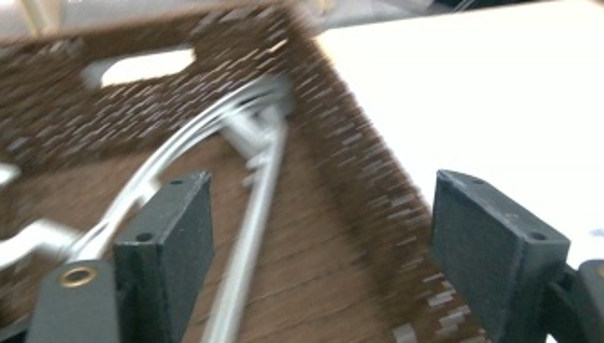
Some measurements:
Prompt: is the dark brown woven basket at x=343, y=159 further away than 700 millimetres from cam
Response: no

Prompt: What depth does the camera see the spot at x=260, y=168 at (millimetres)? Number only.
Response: 345

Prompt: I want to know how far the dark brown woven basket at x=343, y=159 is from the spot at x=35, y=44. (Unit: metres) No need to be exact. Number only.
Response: 0.24

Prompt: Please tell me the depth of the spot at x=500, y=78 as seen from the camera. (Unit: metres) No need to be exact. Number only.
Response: 0.48

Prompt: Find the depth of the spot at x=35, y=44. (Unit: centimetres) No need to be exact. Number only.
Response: 27

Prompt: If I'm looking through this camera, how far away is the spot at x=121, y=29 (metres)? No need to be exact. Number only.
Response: 0.29

